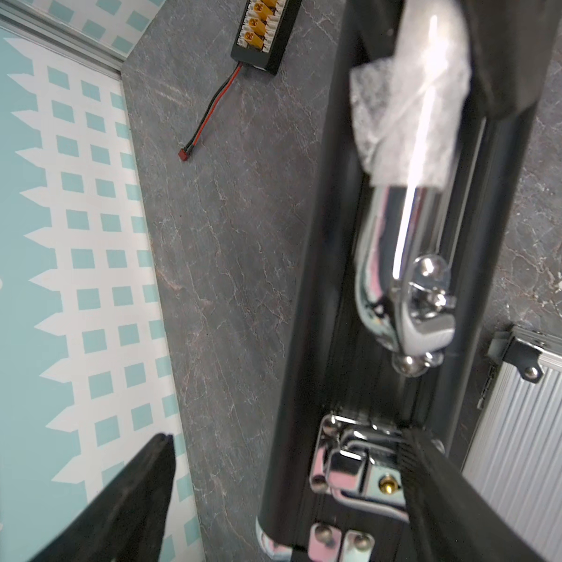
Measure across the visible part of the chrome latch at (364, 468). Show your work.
Real size ≈ 2.6 cm
Edge pixels: (356, 508), (375, 424)
Apparent size = √((375 - 356)² + (508 - 424)²) = 86 px
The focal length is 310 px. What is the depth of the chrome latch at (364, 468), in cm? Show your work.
Depth = focal length · real size / apparent size = 310 · 2.6 / 86 = 9.4 cm
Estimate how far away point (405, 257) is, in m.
0.067
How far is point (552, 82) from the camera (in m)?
0.222
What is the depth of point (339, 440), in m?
0.099
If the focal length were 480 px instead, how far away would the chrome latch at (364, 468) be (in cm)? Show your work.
Depth = focal length · real size / apparent size = 480 · 2.6 / 86 = 14.5 cm
